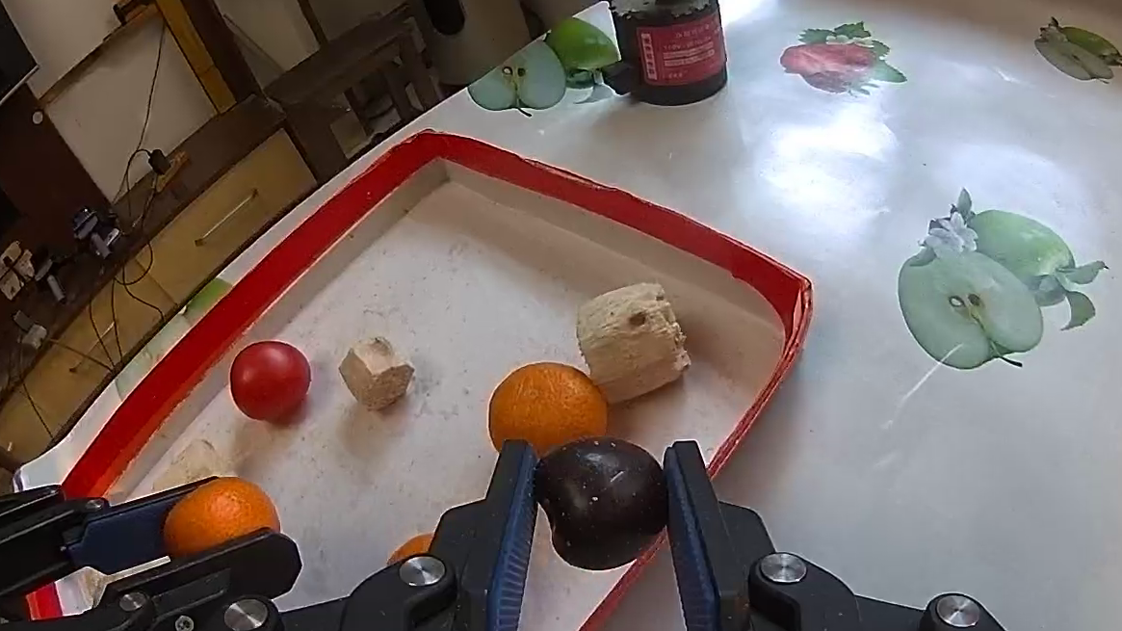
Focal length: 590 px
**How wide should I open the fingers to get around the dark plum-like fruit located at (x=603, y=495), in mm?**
24 mm

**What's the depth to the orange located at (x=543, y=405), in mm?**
164 mm

